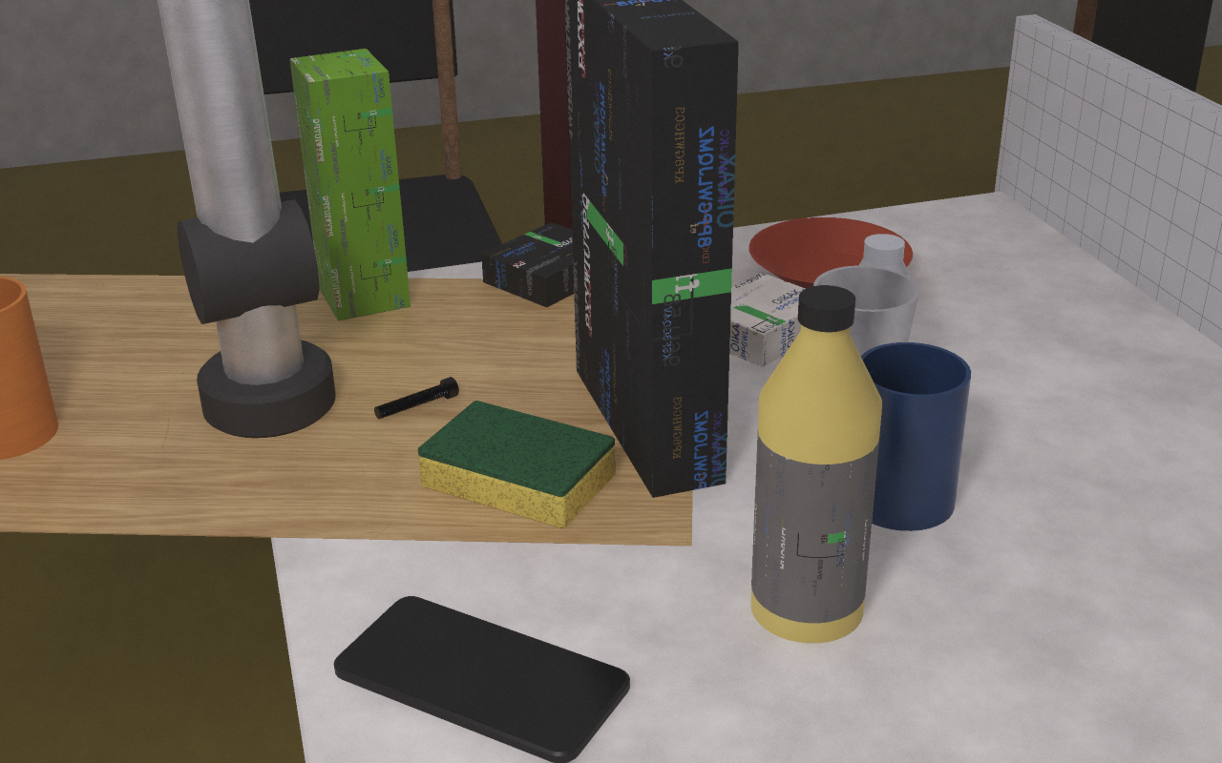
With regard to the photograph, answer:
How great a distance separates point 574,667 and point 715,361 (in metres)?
0.229

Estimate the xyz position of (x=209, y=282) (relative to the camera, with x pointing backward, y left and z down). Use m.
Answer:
(-0.982, 0.273, -0.067)

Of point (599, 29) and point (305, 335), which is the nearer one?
point (599, 29)

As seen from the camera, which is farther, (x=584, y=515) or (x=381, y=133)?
(x=381, y=133)

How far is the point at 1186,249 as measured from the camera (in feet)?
3.833

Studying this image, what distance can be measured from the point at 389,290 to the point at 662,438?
14.17 inches

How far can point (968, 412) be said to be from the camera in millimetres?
1064

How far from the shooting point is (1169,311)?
1.201 m

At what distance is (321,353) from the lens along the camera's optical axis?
1.084 metres

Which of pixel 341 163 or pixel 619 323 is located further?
pixel 341 163

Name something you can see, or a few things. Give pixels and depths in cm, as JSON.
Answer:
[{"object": "box", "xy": [351, 181], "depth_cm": 115.4}, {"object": "plate", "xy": [814, 247], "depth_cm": 130.7}]

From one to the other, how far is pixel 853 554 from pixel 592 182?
327 millimetres

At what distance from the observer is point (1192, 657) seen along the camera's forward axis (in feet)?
2.708

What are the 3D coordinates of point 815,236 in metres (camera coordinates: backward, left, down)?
(-1.312, -0.186, -0.132)

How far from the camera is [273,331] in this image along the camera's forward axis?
102.9 cm

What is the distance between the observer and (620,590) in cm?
88.7

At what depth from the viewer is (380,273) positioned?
120.1 cm

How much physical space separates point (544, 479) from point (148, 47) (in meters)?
3.276
